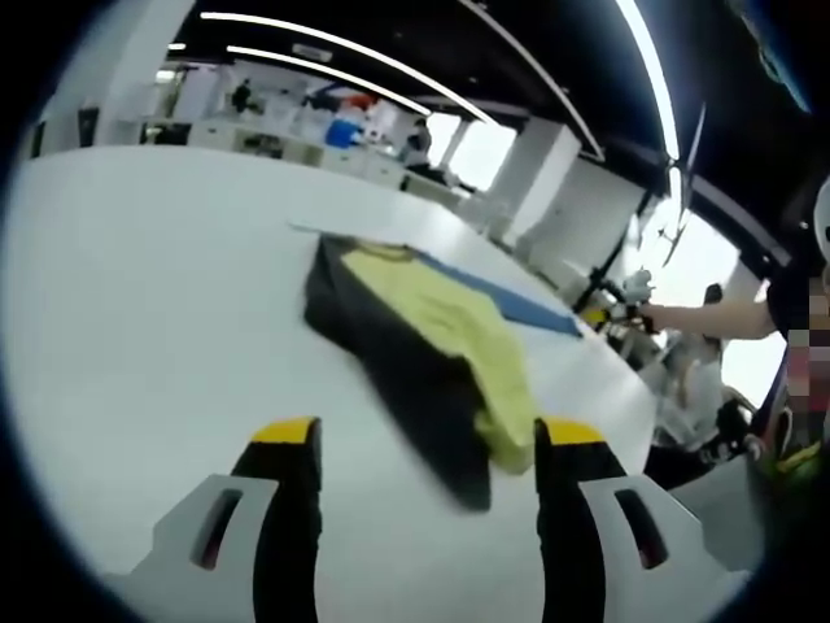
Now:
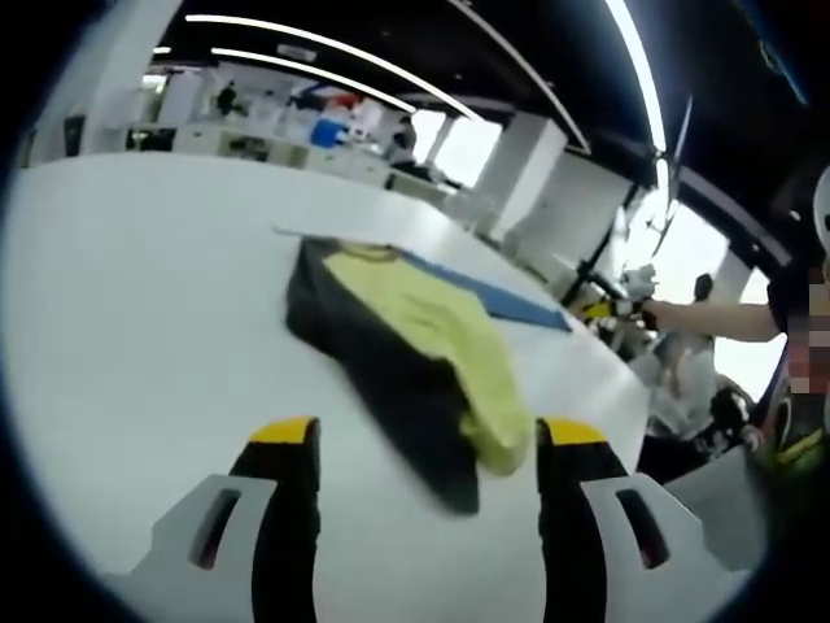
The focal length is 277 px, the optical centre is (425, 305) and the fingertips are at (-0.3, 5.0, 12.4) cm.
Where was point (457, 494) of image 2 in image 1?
[470, 492]
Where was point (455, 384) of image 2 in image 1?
[472, 382]
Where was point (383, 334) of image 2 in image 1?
[404, 332]
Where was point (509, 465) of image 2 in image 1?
[521, 464]
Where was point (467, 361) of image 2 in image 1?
[483, 361]
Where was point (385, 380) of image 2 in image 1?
[404, 378]
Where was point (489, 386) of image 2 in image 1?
[504, 386]
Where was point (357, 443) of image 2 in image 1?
[373, 439]
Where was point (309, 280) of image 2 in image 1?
[328, 277]
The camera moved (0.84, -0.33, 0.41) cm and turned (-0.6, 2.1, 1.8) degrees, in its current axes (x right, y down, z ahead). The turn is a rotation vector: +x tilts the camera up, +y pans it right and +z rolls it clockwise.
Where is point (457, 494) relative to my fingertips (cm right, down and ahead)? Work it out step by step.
In image 1: (470, 492)
Lens distortion: too large to triangulate
Depth by eye ≈ 17.1 cm
Right of the camera ≈ 2.4 cm
Down from the camera ≈ 14.2 cm
Offset = (right, down, depth) - fingertips = (2.4, 14.2, 17.1) - (-0.3, 5.0, 12.4) = (2.7, 9.2, 4.7) cm
Is that point where the fingertips would close? no
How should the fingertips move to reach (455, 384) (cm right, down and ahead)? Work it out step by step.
In image 1: (472, 382)
Lens distortion: small
Without the rotation = (472, 382) rotated by (0.6, -2.1, -1.8) degrees = (464, 377)
Parallax in x = 464 - 455 = 9 px, too small to triangulate
Depth by eye ≈ 22.0 cm
Right of the camera ≈ 2.5 cm
Down from the camera ≈ 6.5 cm
Offset = (right, down, depth) - fingertips = (2.5, 6.5, 22.0) - (-0.3, 5.0, 12.4) = (2.8, 1.5, 9.6) cm
Is that point where the fingertips would close? no
